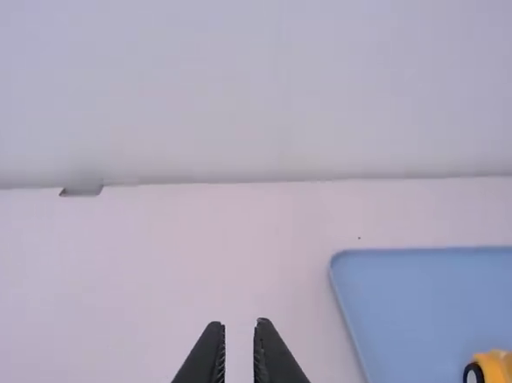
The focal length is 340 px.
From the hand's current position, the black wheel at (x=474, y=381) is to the right.
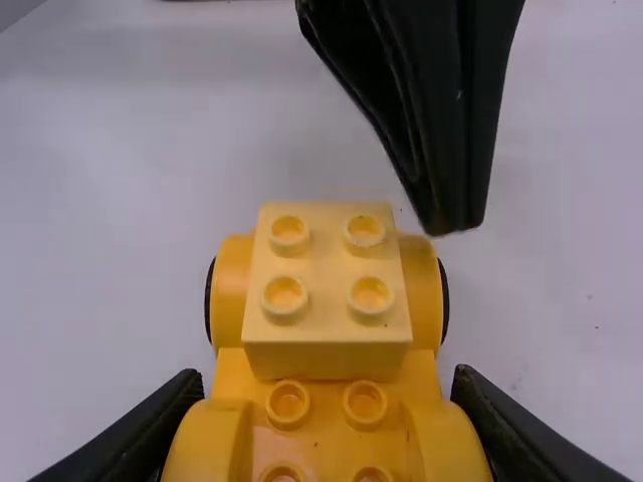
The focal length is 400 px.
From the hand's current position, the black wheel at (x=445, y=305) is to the right.
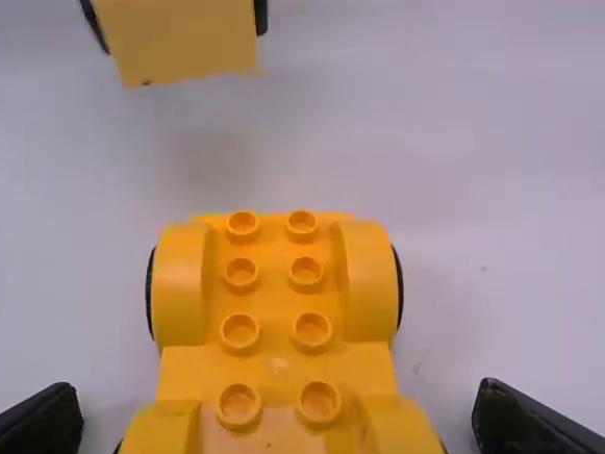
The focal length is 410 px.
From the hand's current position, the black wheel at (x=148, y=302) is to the left.
